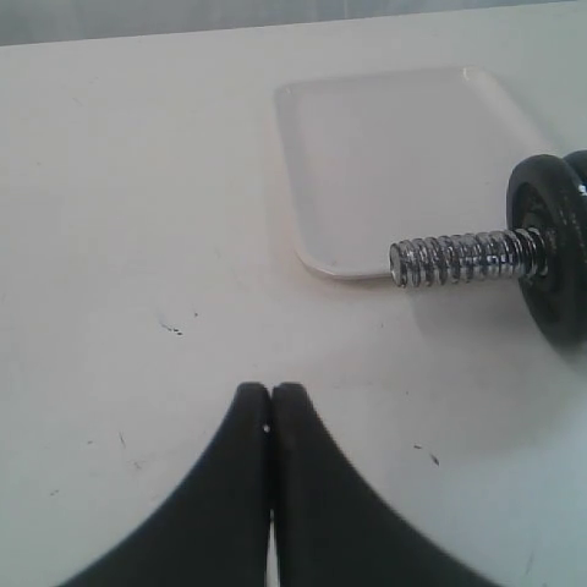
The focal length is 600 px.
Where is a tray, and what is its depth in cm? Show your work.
Location: (399, 159)
Opposite edges: (290, 185), (529, 154)
Size in the image = sqrt((529 - 290)^2 + (185 - 154)^2) = 241 px
Real size: about 17.8 cm
Distance from the camera = focal length * real size / size in the image = 600 * 17.8 / 241 = 44.3 cm
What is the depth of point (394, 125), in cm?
48.2
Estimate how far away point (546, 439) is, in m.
0.269
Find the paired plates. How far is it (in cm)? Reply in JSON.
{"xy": [582, 243], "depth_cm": 26.1}
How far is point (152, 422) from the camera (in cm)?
28.2
